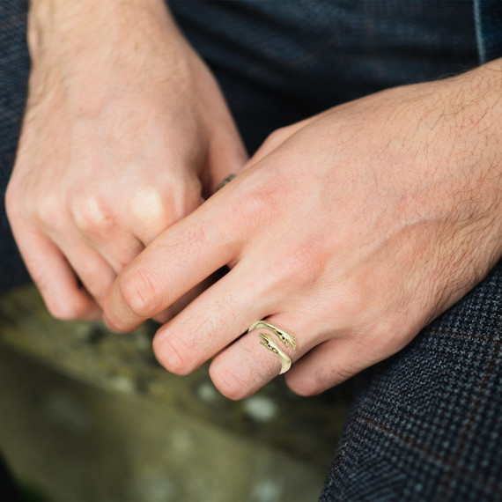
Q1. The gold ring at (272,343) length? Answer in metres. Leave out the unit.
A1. 0.021

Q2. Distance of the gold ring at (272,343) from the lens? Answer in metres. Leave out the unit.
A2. 0.264

